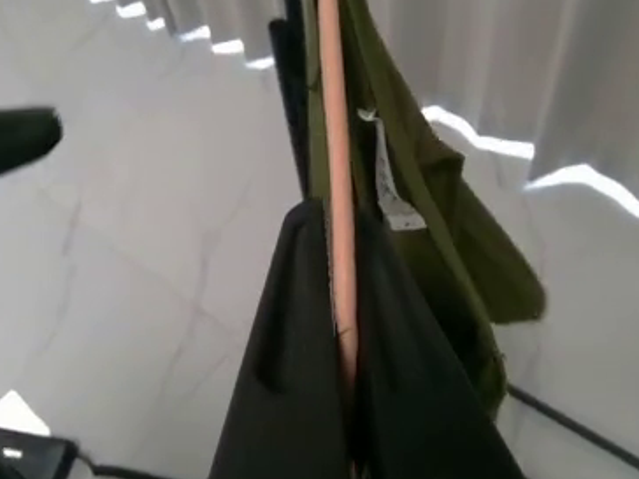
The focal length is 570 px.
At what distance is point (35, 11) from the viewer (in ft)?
6.995

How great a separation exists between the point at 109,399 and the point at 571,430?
92.4 cm

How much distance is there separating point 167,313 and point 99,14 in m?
1.349

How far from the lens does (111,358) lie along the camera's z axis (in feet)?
4.119

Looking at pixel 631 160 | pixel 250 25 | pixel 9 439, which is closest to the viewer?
pixel 9 439

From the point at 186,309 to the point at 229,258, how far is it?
0.163 m

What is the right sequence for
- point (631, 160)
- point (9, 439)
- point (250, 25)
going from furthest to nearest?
point (250, 25)
point (631, 160)
point (9, 439)

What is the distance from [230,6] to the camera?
67.51 inches

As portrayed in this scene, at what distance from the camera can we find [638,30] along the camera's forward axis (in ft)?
3.579

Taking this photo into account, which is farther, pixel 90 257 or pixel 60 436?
pixel 90 257

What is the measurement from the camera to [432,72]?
1490mm

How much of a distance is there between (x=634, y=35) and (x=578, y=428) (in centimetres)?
74.7

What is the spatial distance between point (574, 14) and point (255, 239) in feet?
2.758

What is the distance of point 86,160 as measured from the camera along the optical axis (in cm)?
164.2

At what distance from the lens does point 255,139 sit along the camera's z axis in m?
1.609

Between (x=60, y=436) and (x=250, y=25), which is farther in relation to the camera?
(x=250, y=25)

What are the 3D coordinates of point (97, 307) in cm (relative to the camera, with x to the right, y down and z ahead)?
(-53.9, 16.5, 134.1)

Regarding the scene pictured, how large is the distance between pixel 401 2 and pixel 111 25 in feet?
3.850

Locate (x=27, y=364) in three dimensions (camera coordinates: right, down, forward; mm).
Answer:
(-674, 287, 1261)

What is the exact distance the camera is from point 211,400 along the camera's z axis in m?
1.172

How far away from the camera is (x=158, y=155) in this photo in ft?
5.319

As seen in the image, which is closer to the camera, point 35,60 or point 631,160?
point 631,160

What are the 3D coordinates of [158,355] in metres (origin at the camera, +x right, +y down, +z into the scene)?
(-0.360, 0.257, 1.248)
